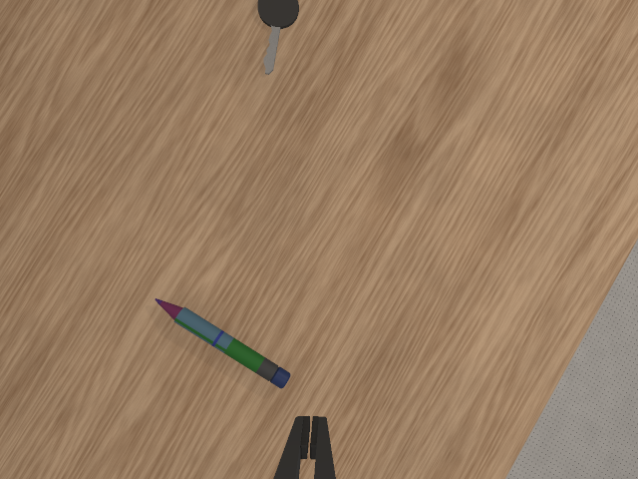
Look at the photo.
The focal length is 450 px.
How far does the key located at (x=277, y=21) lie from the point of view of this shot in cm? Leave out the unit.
27.4
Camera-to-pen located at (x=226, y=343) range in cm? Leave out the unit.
26.3
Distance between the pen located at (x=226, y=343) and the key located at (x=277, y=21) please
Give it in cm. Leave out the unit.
19.5
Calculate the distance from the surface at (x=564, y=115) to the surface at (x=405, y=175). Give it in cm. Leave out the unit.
11.0
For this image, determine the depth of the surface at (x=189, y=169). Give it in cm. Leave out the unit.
27.5
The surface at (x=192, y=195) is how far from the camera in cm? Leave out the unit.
27.5
